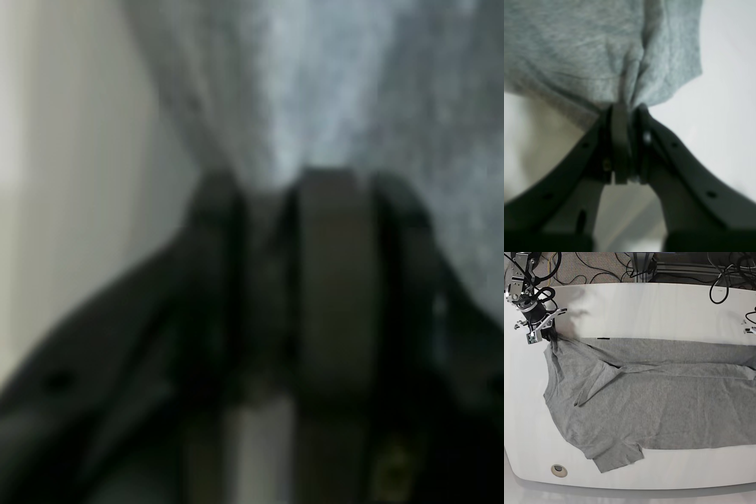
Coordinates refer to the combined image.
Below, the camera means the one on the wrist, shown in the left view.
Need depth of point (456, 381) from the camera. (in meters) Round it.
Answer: 0.08 m
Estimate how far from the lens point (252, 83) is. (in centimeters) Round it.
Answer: 13 cm
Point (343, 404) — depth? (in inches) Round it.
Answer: 4 in
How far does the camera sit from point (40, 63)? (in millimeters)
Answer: 141 mm
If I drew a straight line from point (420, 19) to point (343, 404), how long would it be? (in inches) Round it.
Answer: 3 in
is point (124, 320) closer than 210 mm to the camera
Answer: Yes
